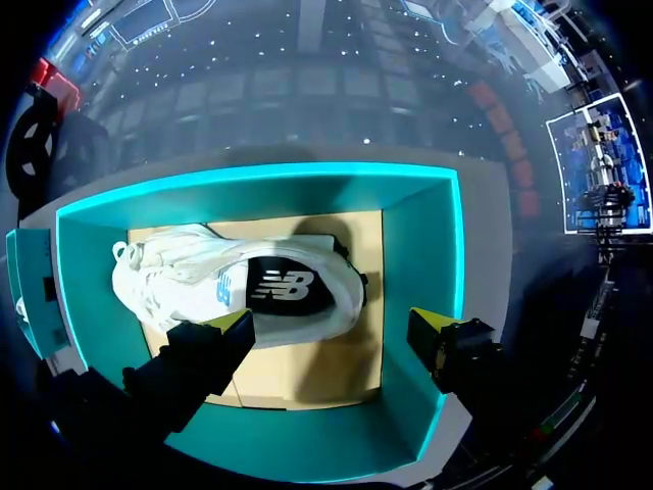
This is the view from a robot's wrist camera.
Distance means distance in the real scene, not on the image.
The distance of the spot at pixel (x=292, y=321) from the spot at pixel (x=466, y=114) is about 42.3 cm.
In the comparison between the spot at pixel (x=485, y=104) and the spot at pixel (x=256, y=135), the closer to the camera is the spot at pixel (x=256, y=135).
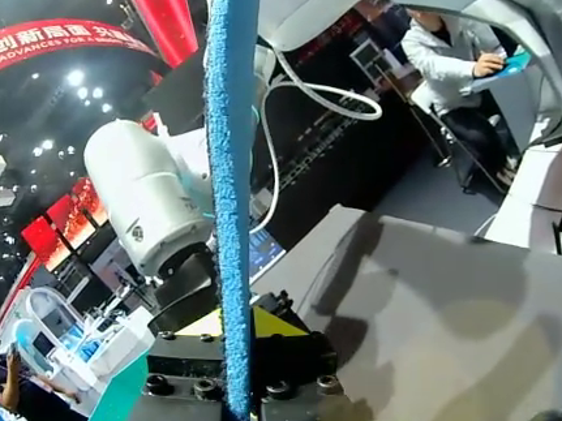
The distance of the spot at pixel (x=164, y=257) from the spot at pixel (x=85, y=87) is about 546.7 cm.
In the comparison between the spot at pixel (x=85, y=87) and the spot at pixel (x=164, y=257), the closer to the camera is the spot at pixel (x=164, y=257).
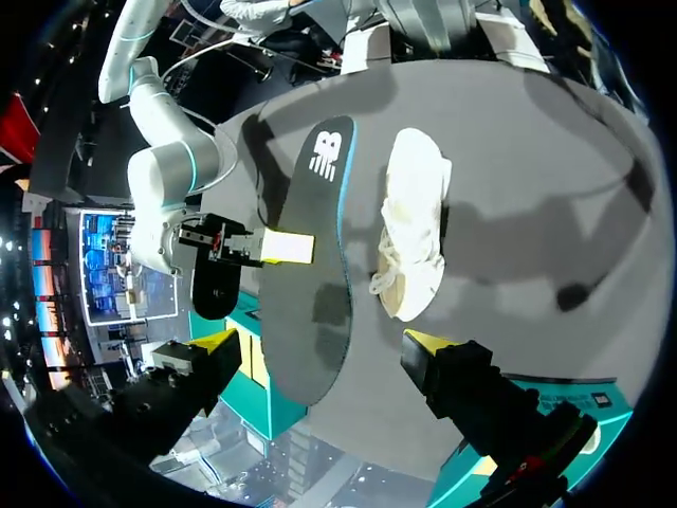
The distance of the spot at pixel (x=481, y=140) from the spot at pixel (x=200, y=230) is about 43.3 cm.
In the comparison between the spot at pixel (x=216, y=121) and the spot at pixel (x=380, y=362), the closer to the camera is the spot at pixel (x=380, y=362).
